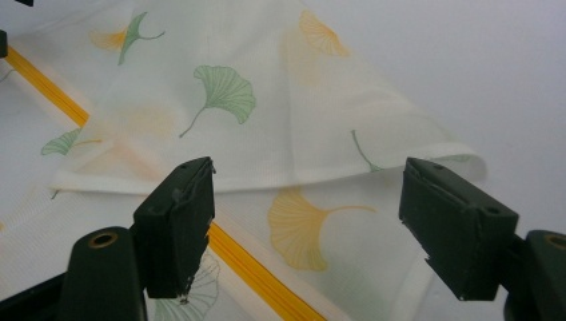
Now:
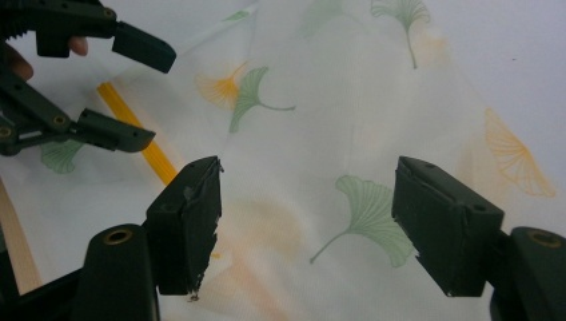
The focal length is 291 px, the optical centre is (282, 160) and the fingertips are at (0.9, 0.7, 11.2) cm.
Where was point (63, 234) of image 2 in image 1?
out of view
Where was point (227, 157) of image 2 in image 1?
[117, 82]
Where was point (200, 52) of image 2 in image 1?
[95, 17]
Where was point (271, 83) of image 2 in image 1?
[148, 21]
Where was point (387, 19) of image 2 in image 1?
out of view
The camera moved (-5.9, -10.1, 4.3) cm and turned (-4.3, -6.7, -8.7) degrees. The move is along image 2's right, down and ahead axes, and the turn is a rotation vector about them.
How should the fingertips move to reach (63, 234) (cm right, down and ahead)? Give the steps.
Same point in image 1: out of view, so can't triangulate
Estimated depth ≈ 18.4 cm
Right of the camera ≈ -14.0 cm
Down from the camera ≈ 4.8 cm
From the fingertips = (right, down, depth) - fingertips = (-14.0, 4.8, 18.4) - (0.9, 0.7, 11.2) = (-14.9, 4.1, 7.2) cm
Between the fingers? no
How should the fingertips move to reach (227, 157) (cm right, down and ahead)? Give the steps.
Same point in image 1: (117, 82)
Lens distortion: small
With the camera's turn undone = (117, 82) rotated by (4.3, 6.7, 8.7) degrees = (170, 42)
Parallax in y = 42 - 157 = -115 px
Pixels from centre = 42 - 160 = -118 px
Depth = (focal length × move down - pixels from centre × move ahead) / parallax = (291 × (-10.1) - (-118) × 4.3) / (-115) = (-2939.1 - (-507.4)) / (-115) = -2431.7 / (-115) = 21.1 cm
Right of the camera = (x - centre x) × depth / focal length = (227 - 282) × 21.1 / 291 = -4.0 cm
Down from the camera = (y - centre y) × depth / focal length = (157 - 160) × 21.1 / 291 = -0.2 cm
From the fingertips = (right, down, depth) - fingertips = (-4.0, -0.2, 21.1) - (0.9, 0.7, 11.2) = (-4.9, -0.9, 9.9) cm
Between the fingers? no
